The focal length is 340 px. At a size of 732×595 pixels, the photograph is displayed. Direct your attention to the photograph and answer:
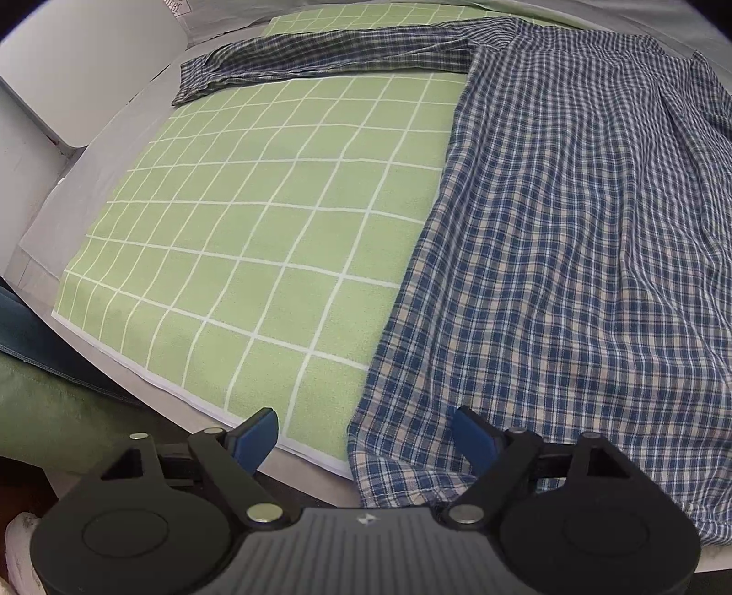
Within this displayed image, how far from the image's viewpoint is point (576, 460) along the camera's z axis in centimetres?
7.5

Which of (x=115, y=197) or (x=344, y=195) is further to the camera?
(x=115, y=197)

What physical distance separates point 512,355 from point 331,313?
0.340ft

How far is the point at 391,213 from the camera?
8.53 inches

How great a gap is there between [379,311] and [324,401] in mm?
58

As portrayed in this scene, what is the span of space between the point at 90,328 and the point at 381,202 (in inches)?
10.76

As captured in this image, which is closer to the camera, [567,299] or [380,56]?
[567,299]

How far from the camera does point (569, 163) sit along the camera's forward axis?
212 millimetres

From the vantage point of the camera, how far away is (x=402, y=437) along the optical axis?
0.544 feet

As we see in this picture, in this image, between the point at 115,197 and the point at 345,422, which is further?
the point at 115,197

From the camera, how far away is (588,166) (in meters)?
0.209

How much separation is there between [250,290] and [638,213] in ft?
0.960

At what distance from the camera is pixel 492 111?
245 mm

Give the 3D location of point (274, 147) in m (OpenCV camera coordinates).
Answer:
(-0.081, -0.165, 0.267)

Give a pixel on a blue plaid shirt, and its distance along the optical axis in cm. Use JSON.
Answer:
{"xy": [572, 238], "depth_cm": 18.7}

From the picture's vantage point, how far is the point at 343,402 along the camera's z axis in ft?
0.579

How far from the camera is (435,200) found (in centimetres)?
21.1

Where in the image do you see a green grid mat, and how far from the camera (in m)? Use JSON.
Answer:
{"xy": [256, 219], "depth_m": 0.236}

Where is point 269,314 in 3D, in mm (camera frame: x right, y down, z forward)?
(-59, -11, 204)
